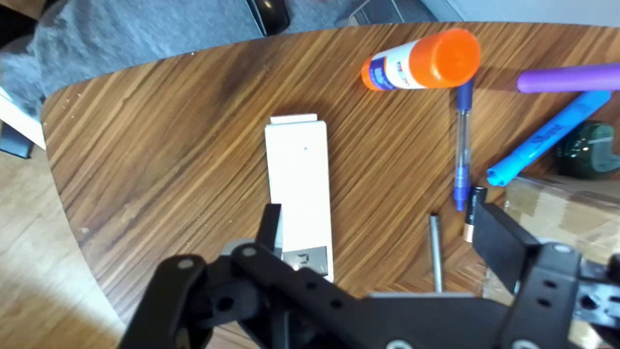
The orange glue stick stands 4.1 inches high.
